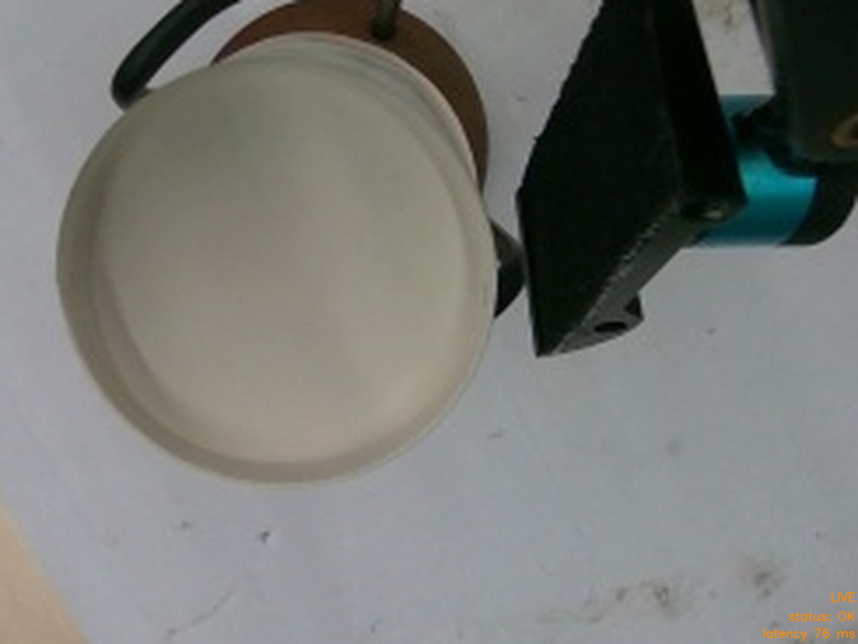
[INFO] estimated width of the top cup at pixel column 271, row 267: 5.7 cm.
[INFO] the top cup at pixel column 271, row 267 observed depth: 10.4 cm.
